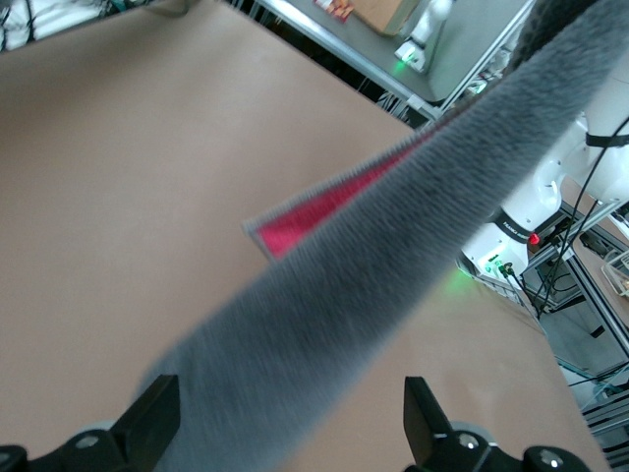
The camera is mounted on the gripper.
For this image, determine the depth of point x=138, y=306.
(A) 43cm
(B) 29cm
A
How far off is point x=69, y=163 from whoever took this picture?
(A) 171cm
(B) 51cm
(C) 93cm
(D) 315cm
B
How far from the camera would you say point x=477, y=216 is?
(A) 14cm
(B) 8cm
A
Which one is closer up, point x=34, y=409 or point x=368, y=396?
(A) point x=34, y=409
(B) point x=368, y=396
A
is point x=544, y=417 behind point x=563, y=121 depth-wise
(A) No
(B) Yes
B
